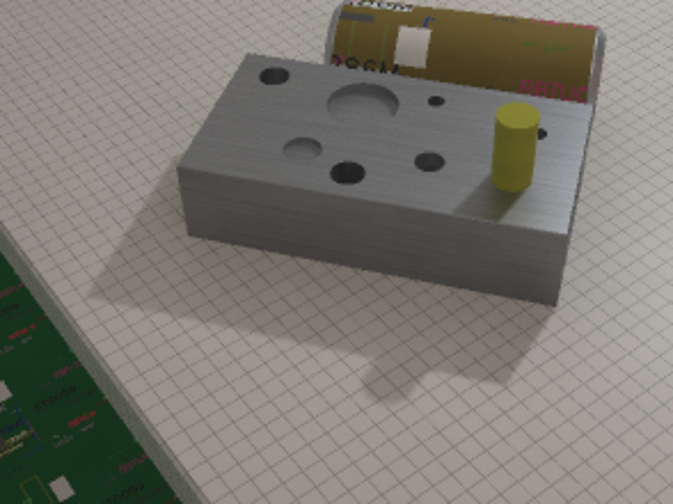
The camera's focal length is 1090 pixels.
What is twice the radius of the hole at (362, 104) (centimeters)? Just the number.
3
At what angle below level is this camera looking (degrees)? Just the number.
45
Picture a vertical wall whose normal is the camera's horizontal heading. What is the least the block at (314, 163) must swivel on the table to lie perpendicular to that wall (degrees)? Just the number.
72
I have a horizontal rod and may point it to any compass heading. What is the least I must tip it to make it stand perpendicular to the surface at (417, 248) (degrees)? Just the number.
0
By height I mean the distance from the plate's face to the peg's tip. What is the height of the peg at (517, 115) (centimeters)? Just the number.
3
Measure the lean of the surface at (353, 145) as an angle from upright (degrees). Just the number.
90
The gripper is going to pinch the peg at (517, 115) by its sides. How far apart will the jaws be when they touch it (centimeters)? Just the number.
2
